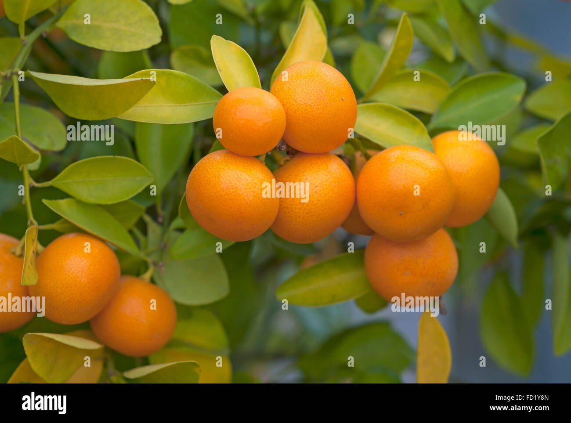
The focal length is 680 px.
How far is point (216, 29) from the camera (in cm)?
35.0
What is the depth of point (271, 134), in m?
0.261
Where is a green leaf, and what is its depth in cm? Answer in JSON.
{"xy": [93, 95], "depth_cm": 25.8}
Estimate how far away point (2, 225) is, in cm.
32.6
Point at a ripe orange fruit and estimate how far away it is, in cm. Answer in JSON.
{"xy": [405, 193], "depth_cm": 27.5}
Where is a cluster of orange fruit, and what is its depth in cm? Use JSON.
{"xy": [332, 188], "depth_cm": 27.3}
